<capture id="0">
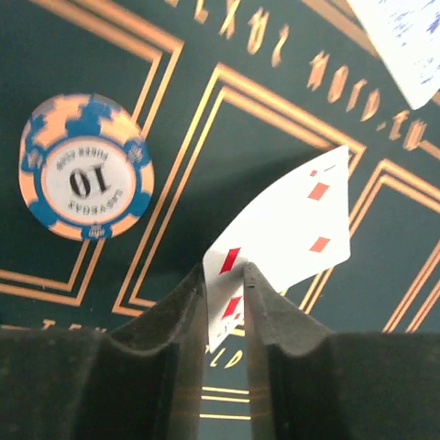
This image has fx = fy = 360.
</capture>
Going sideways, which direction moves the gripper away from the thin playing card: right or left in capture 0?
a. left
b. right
a
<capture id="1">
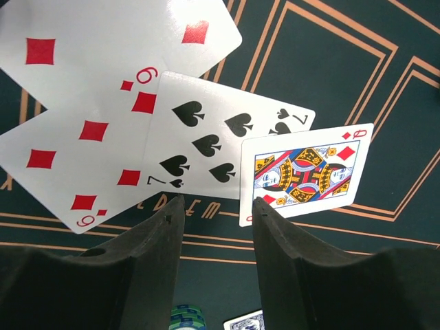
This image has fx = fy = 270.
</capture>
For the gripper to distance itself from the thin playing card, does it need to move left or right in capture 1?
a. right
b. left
b
